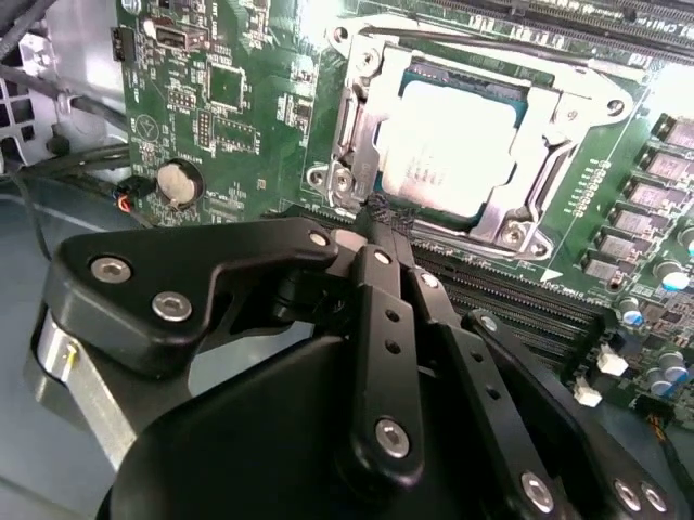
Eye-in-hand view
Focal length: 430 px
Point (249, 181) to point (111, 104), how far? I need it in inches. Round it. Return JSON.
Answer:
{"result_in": 4}
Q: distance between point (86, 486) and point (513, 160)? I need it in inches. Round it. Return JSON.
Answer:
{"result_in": 7}
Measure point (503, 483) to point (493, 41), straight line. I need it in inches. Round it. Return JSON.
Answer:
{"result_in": 5}
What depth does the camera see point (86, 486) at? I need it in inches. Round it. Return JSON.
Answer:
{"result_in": 5}
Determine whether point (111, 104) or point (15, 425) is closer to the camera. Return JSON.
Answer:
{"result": "point (15, 425)"}
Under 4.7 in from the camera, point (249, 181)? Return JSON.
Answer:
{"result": false}
